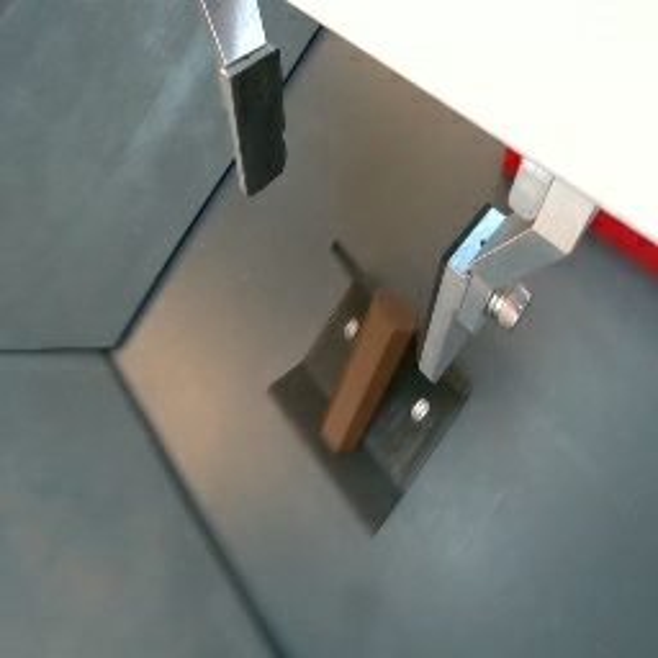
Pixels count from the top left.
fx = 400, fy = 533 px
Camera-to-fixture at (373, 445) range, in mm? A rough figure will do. The z-distance from the camera to the fixture at (373, 445) is 326 mm.
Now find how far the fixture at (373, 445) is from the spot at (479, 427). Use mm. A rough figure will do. The actual distance between the spot at (479, 427) and the fixture at (373, 445) is close to 82 mm.
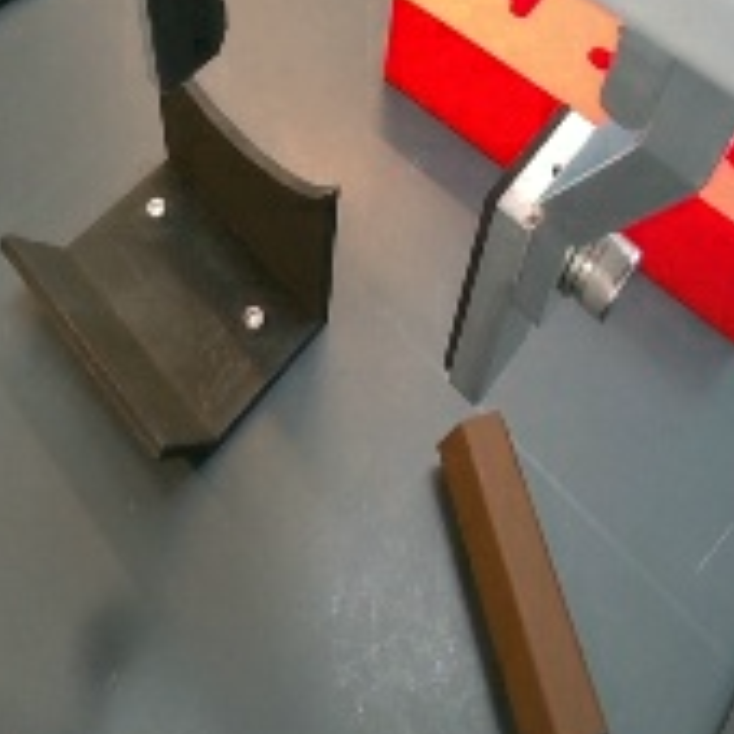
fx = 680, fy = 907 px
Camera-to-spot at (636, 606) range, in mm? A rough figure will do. The z-distance from the camera to the spot at (636, 606) is 303 mm.
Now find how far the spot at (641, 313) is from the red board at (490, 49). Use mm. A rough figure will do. The actual distance between the red board at (490, 49) and the spot at (641, 313) is close to 131 mm.
